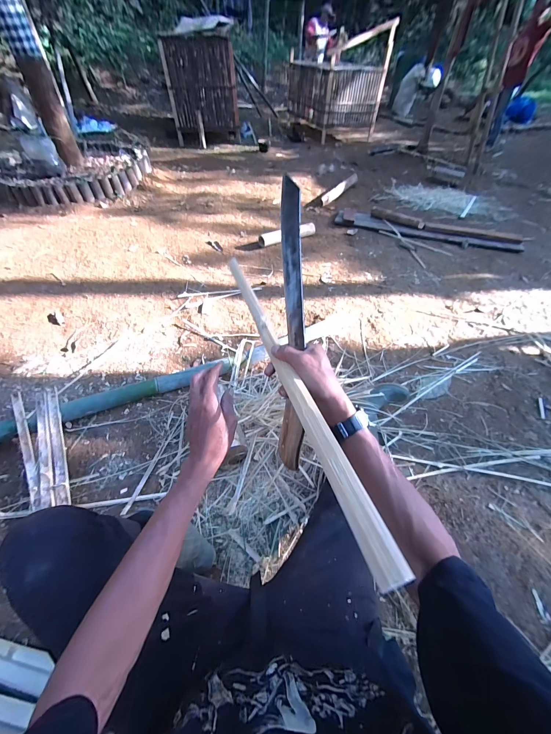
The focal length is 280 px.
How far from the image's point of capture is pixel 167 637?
1.221 feet

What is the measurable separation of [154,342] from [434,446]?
1.314m

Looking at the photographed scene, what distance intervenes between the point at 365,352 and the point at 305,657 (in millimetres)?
1192

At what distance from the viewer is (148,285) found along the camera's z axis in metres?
1.723

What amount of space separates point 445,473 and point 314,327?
0.845 meters

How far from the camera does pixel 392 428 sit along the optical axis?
1.068 meters

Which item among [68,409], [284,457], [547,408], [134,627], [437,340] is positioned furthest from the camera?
[437,340]

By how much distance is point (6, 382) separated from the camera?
3.900 feet

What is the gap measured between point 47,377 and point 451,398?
175.0 centimetres

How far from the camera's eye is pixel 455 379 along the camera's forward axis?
126.9 centimetres

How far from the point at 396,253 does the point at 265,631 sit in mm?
2378

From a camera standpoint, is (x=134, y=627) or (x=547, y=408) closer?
(x=134, y=627)

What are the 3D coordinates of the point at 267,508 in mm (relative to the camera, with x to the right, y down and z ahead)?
(-25, 424, 836)

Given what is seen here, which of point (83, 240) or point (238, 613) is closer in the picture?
point (238, 613)

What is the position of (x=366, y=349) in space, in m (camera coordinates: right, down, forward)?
(0.453, -0.087, 1.392)

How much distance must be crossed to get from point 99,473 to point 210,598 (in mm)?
679

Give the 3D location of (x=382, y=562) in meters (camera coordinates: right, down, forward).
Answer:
(0.079, 0.144, 0.205)

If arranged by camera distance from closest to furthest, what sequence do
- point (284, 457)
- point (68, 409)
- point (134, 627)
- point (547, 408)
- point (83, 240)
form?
point (134, 627) < point (284, 457) < point (68, 409) < point (547, 408) < point (83, 240)

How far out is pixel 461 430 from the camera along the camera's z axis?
107.7cm

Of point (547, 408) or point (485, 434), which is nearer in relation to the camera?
point (485, 434)

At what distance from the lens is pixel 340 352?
1.357 m

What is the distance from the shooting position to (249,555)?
0.760 m

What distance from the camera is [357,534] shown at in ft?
0.735
